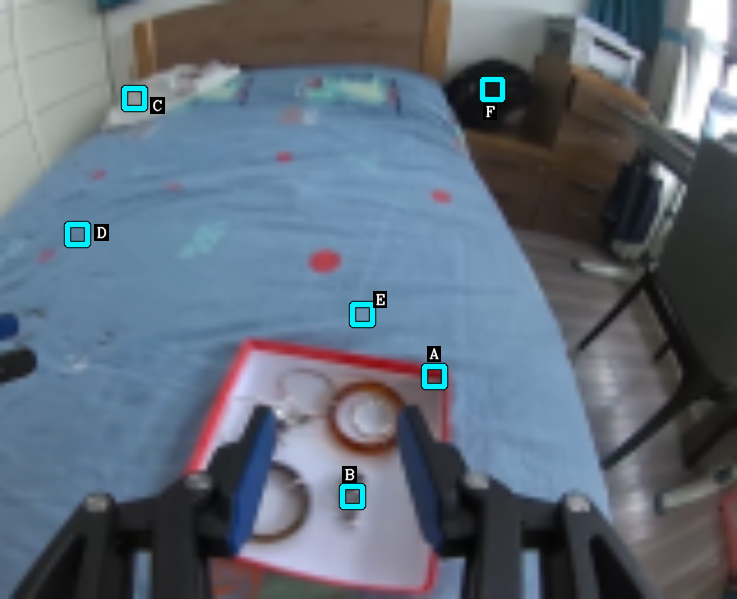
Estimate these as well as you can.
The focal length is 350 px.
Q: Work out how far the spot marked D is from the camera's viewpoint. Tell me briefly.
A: 19.9 inches, roughly.
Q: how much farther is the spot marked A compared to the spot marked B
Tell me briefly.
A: Depth difference is 2.8 inches.
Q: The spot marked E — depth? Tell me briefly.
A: I'd estimate 16.2 inches.
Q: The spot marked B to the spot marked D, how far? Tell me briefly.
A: Around 26.5 inches.
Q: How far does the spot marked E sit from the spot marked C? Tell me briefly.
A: Somewhere around 58.3 inches.
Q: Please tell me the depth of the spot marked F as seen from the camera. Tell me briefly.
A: 47.8 inches from the camera.
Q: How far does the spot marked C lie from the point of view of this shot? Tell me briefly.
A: 42.5 inches or so.
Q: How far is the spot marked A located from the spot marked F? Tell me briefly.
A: Roughly 54.3 inches.
